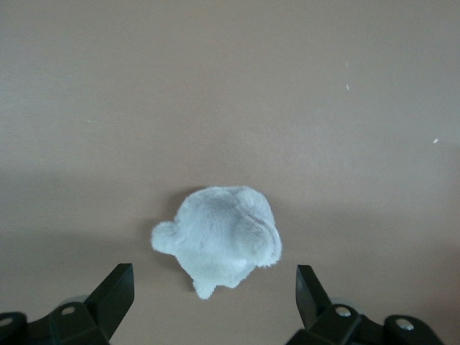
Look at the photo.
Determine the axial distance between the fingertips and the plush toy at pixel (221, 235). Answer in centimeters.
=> 4.5
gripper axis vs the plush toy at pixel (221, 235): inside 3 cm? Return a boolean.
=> True
